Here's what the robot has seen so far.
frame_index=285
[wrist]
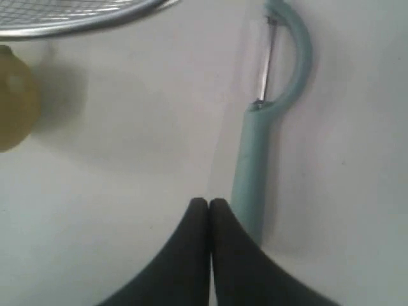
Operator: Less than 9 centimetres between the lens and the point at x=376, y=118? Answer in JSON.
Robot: {"estimate": false}
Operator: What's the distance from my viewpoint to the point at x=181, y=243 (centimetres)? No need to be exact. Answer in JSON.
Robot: {"estimate_cm": 9}
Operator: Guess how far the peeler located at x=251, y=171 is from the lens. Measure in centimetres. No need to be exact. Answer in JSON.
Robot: {"estimate_cm": 19}
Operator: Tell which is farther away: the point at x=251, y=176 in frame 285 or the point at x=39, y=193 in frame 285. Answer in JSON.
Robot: {"estimate": "point at x=39, y=193 in frame 285"}
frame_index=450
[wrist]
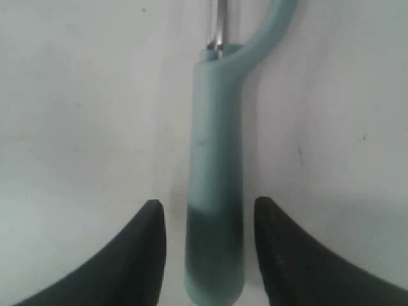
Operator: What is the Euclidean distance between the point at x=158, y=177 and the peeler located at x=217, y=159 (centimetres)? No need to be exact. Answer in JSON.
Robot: {"estimate_cm": 3}
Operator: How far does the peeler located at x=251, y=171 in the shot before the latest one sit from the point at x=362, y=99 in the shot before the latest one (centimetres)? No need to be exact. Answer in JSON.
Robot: {"estimate_cm": 8}
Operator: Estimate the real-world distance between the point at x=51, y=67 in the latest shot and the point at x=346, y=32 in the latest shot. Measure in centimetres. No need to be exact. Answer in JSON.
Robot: {"estimate_cm": 11}
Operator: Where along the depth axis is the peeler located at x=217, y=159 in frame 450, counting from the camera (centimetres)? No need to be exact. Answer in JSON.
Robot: {"estimate_cm": 11}
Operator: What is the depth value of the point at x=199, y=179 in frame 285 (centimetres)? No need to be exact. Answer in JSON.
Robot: {"estimate_cm": 21}
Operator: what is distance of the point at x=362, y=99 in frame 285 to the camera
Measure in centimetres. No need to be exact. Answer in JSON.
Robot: {"estimate_cm": 19}
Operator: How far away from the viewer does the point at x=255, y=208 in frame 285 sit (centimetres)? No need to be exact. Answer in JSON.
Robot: {"estimate_cm": 19}
